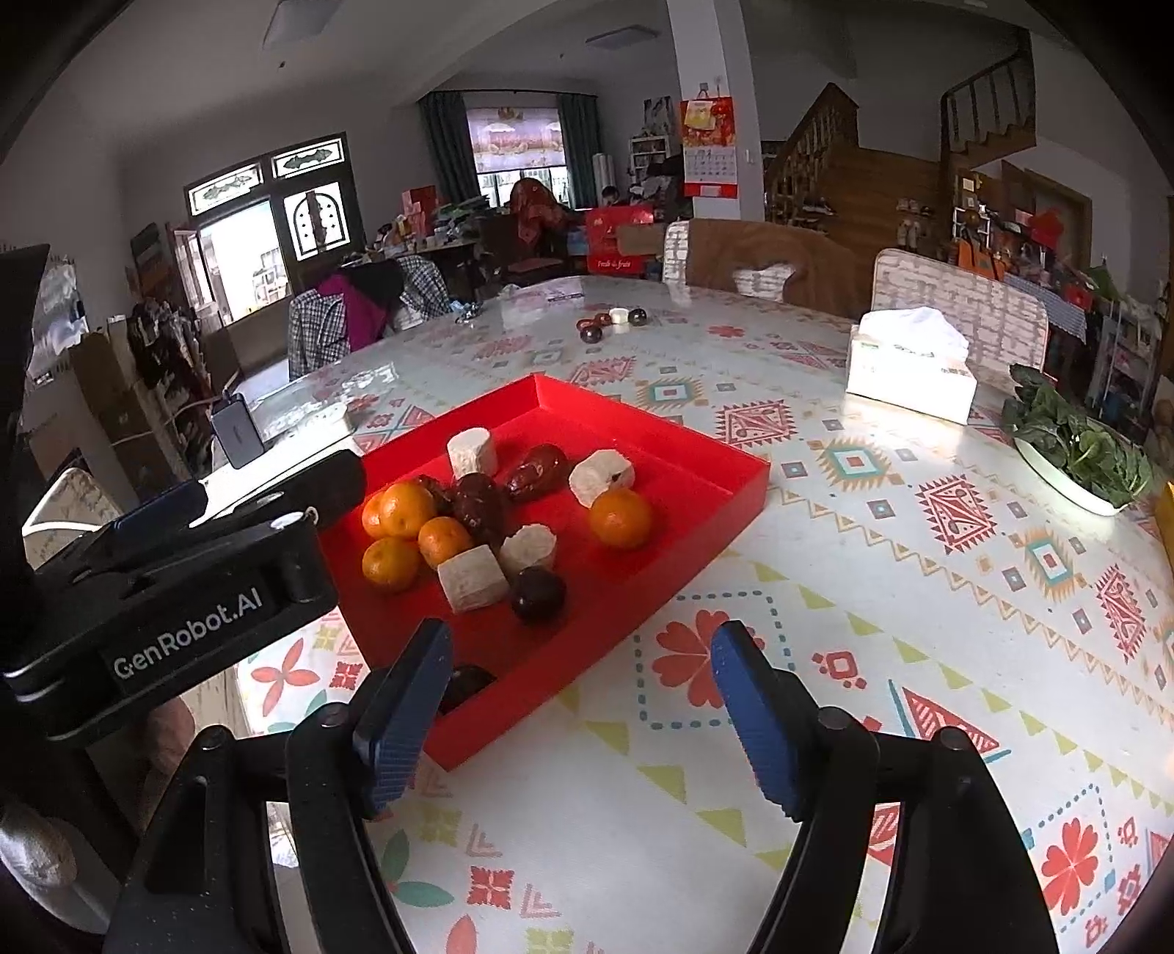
[INFO] distant one of the tissue box @ (935, 385), the dark round fruit @ (540, 594): the tissue box
